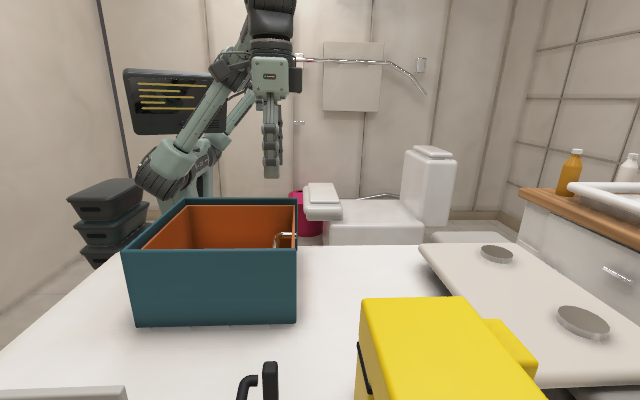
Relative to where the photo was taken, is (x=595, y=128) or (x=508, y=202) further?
(x=508, y=202)

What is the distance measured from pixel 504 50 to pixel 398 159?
1.287 m

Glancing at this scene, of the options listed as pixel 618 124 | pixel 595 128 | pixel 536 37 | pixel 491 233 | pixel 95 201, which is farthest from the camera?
pixel 536 37

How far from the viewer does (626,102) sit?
1944 mm

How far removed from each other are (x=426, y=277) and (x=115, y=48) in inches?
118.35

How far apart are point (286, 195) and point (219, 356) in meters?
2.604

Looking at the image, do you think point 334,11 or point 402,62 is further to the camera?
point 402,62

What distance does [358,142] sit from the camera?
2.836 metres

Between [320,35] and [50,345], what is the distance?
2.676 metres

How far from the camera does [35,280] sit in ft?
6.057

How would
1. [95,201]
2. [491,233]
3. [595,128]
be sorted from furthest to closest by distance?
1. [595,128]
2. [95,201]
3. [491,233]

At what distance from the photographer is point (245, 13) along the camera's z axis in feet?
8.006

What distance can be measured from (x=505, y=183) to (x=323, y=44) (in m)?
2.247

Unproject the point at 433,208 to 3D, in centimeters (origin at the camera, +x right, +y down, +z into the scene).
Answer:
(76.2, 5.7, 201.9)

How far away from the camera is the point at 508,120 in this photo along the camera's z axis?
9.384 feet

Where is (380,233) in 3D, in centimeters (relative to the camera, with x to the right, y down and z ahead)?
(40.2, 22.2, 199.9)

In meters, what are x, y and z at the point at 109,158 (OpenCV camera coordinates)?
(-1.792, -0.353, 2.562)

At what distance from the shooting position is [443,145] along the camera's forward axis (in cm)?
289.8

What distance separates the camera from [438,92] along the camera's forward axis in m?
2.697

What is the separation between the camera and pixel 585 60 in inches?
87.55

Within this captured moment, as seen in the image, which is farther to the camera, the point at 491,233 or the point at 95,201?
the point at 95,201

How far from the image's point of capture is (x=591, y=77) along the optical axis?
2178 millimetres

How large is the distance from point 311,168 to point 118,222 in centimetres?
203.5
